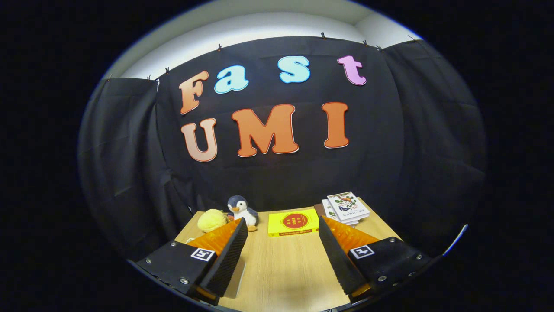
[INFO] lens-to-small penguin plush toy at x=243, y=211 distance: 0.643 m.
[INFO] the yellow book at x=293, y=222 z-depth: 0.632 m.
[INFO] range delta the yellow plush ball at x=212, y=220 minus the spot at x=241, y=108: -0.166 m.
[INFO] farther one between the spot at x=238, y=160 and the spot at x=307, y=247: The spot at x=238, y=160.
